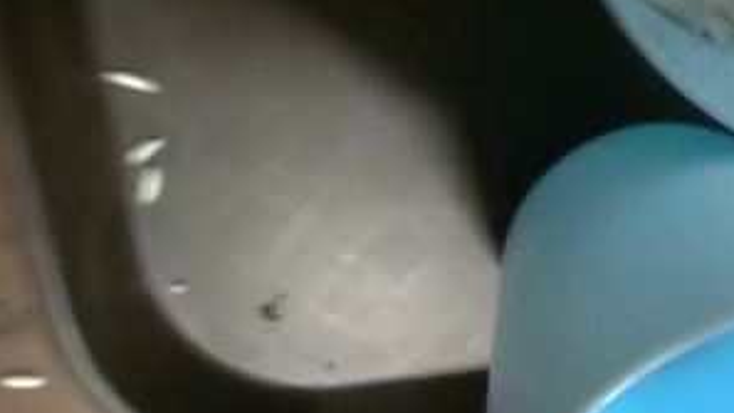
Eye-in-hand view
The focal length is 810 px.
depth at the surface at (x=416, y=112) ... 5.8 in
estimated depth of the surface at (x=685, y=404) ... 5.6 in
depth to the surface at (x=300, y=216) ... 6.1 in
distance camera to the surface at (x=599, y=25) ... 5.7 in
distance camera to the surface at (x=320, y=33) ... 5.5 in
